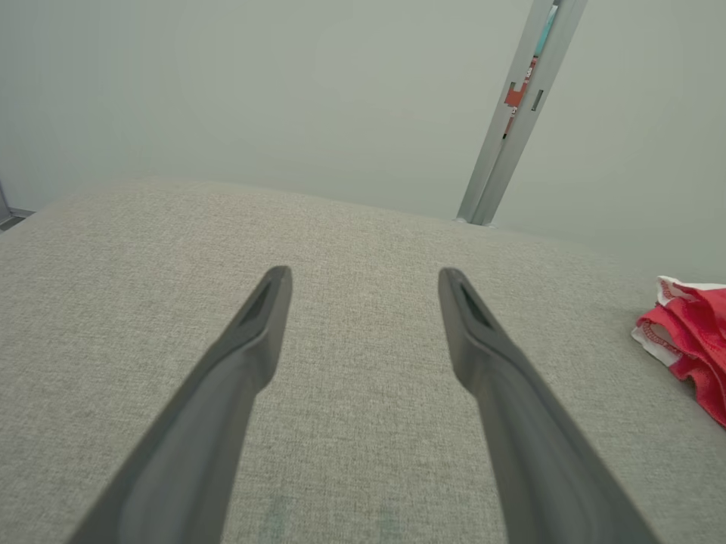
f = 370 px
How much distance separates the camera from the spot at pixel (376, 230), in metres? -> 0.371 metres
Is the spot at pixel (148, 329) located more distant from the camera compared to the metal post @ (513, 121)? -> no
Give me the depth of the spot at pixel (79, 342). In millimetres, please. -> 208 millimetres
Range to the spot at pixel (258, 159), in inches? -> 27.6 inches
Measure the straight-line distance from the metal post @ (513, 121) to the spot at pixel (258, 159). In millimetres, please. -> 475 millimetres
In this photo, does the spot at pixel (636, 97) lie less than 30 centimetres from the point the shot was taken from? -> no
